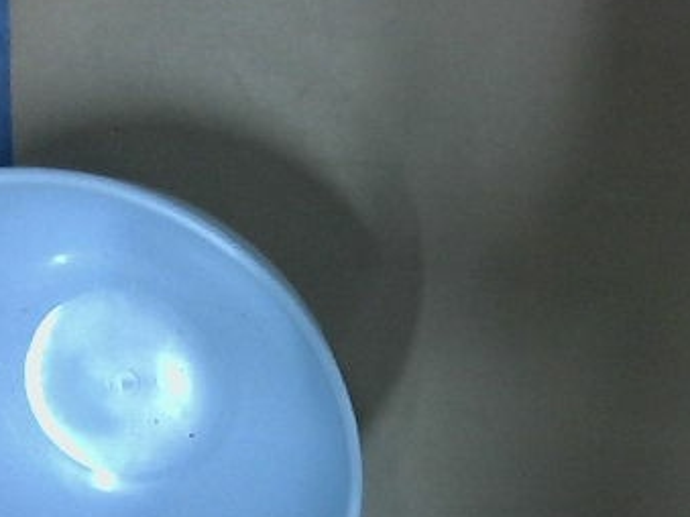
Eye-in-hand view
I want to know how far pixel x=174, y=23 is from the camera. Approximately 239 millimeters.
Could you estimate how far pixel x=23, y=332 is from the camera? Approximately 257 millimeters.
Could you estimate how far pixel x=611, y=271 is from the camera? Approximately 247 millimeters.
how far is pixel x=611, y=271 from pixel x=35, y=375 in real life Approximately 158 millimeters.
I'm wondering how far pixel x=23, y=332 is from pixel x=214, y=338. Approximately 50 millimeters.
